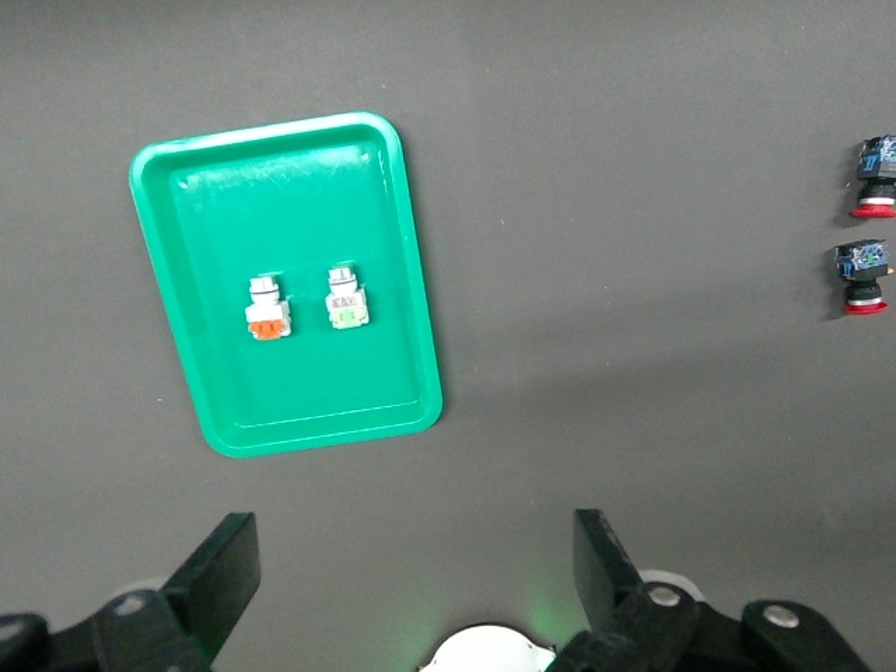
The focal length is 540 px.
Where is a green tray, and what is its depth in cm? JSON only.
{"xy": [294, 199], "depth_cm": 55.2}
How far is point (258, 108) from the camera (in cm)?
52.8
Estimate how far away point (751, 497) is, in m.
0.660
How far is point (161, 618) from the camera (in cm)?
10.1
